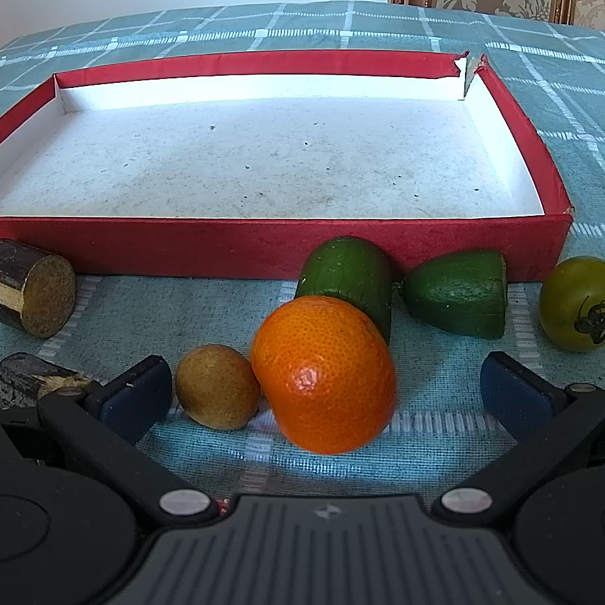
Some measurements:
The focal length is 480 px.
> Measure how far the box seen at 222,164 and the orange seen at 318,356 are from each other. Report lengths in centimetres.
17 cm
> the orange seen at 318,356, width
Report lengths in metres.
Just about 0.03 m.
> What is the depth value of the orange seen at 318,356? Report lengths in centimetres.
Estimated at 12 cm.
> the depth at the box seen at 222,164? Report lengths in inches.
I'd estimate 10 in.
